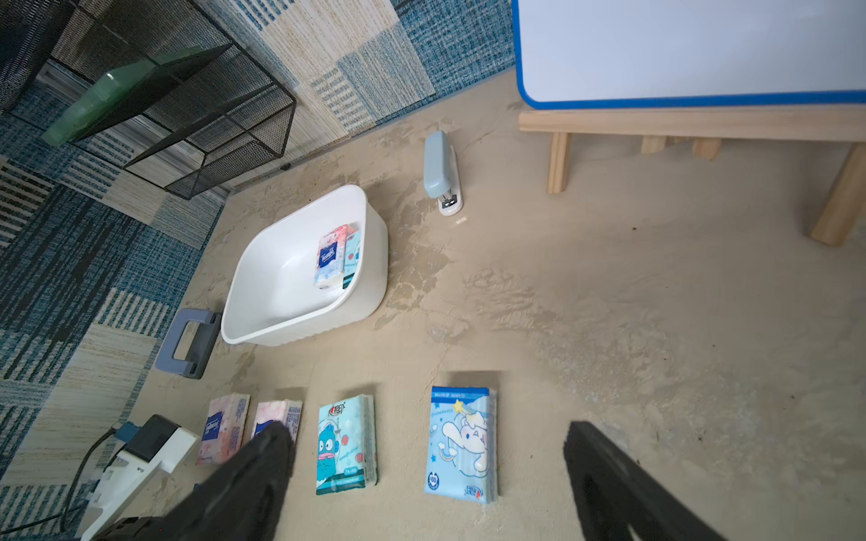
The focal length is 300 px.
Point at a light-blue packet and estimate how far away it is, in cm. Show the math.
Position in the image: (461, 449)
Opposite edges: (429, 441), (495, 446)
Size in the image = √((495 − 429)² + (446 − 441)²) = 66 px
Real size ≈ 5.2 cm
Depth = focal length × real size / size in the image = 300 × 5.2 / 66 = 23.6 cm
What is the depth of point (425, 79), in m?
0.496
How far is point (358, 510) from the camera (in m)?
0.284
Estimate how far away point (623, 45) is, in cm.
19.8
